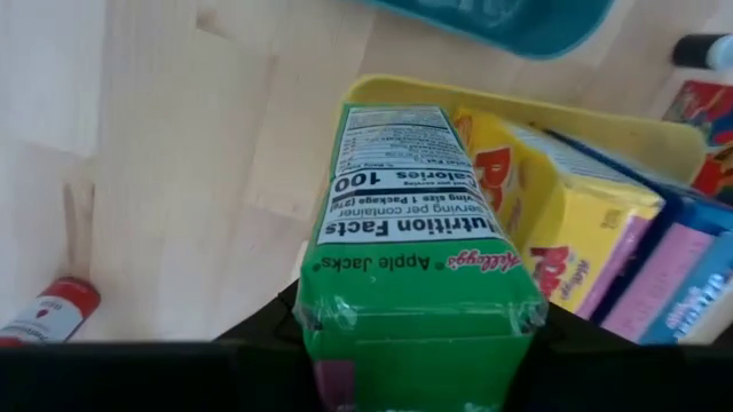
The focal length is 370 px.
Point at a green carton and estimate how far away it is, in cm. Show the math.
Location: (415, 245)
Opposite edges: (305, 257), (519, 257)
Size in the image = 519 - 305 = 214 px
Actual size ≈ 3.8 cm
Depth = focal length × actual size / size in the image = 370 × 3.8 / 214 = 6.6 cm
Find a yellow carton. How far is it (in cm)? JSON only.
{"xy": [538, 234], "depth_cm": 13.1}
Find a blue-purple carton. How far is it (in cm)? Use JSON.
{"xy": [676, 280], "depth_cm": 13.7}
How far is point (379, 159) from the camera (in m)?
0.094
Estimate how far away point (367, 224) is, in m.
0.071
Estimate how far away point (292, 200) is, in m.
0.255
